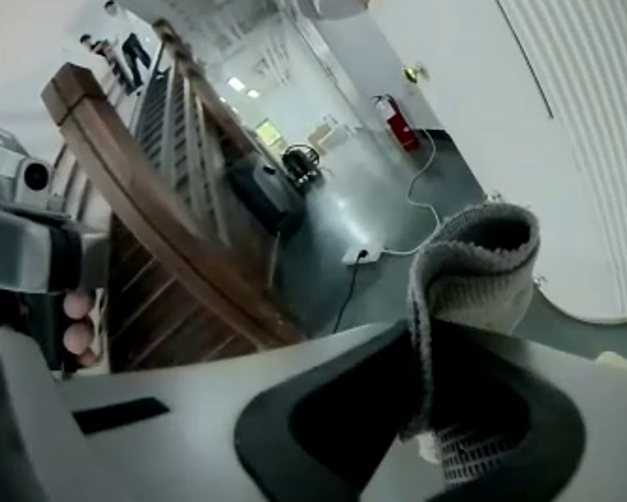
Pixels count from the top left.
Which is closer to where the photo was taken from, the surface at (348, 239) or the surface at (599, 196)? surface at (599, 196)
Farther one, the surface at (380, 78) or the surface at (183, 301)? surface at (380, 78)
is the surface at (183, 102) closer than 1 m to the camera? No
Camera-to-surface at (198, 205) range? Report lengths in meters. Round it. 1.4
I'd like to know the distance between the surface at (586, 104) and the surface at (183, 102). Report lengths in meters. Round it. 2.4
